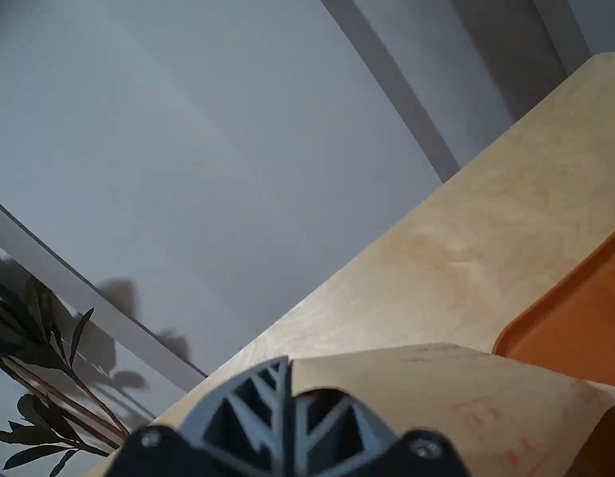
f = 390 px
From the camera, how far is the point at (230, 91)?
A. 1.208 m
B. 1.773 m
A
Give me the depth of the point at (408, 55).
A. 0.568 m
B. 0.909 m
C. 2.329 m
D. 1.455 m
D
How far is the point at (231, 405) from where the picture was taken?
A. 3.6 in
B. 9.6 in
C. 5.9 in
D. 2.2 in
A
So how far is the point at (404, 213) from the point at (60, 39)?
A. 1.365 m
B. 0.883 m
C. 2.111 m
A
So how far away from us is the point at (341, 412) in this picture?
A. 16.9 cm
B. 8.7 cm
B
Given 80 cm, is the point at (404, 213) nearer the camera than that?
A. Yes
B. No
B
